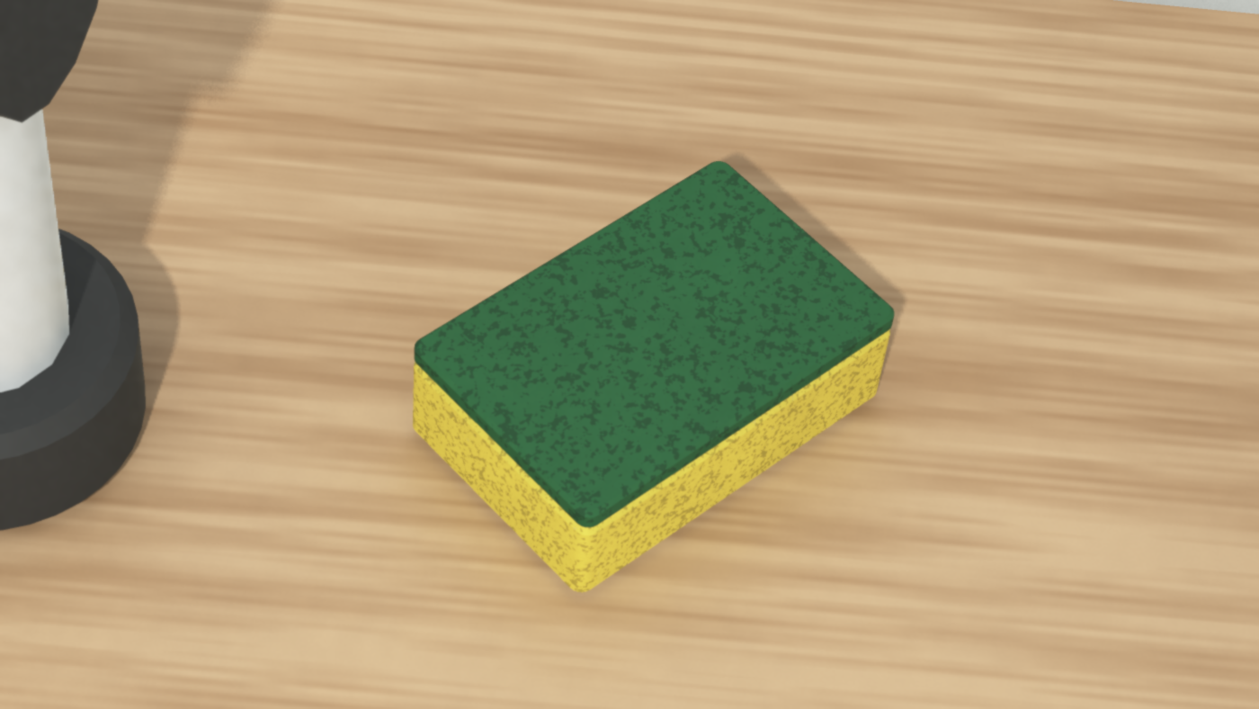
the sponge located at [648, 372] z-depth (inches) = 26
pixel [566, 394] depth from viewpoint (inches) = 25
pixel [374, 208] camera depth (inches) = 28
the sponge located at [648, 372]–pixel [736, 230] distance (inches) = 2
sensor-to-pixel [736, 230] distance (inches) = 27
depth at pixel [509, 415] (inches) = 25
